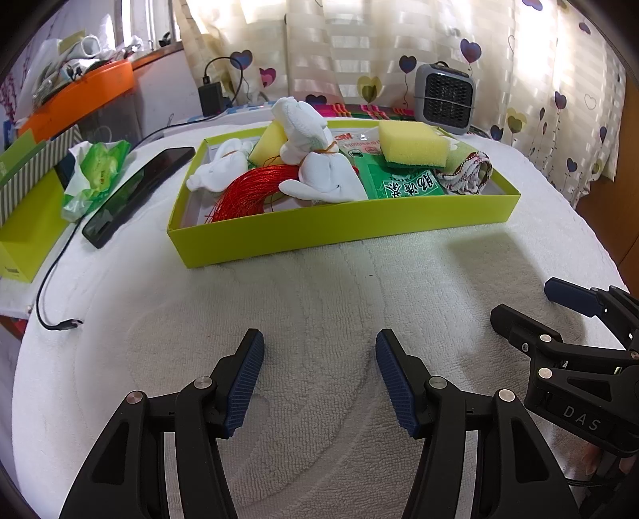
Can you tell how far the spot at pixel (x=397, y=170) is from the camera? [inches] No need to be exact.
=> Roughly 7 inches
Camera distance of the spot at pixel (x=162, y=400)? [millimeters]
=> Roughly 66 millimeters
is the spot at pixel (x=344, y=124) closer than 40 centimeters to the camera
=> Yep
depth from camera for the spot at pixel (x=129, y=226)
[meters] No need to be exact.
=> Roughly 0.18 meters
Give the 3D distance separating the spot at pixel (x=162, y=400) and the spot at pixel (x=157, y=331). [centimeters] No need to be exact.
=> Roughly 7 centimeters
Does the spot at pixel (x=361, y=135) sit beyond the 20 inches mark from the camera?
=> Nope
